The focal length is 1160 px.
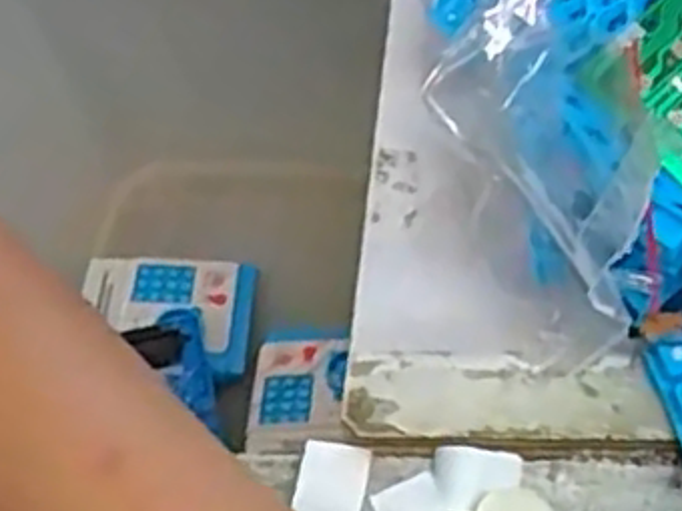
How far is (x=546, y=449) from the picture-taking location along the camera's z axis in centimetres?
35.4

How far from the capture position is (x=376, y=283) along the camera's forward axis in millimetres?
390

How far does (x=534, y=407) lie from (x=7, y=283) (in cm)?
15.3

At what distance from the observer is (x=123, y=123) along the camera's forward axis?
1.345 meters

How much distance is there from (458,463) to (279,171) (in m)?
0.979

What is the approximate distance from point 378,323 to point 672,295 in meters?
0.096

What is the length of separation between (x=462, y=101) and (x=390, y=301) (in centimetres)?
7.0

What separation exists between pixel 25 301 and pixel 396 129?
152 mm

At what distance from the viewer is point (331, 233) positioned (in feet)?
4.306

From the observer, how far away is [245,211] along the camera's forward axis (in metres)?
1.346

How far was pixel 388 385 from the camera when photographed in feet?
1.196

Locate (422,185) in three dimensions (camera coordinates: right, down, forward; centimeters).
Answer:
(2.8, -2.5, 40.8)

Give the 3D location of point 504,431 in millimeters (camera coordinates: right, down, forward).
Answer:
(49, 53, 351)

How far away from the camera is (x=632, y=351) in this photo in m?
0.357

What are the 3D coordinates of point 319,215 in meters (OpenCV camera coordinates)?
(-0.022, -0.045, 1.311)

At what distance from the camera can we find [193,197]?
4.456 feet

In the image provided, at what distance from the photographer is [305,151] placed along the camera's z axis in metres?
1.290

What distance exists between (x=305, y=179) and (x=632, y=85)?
0.991 meters
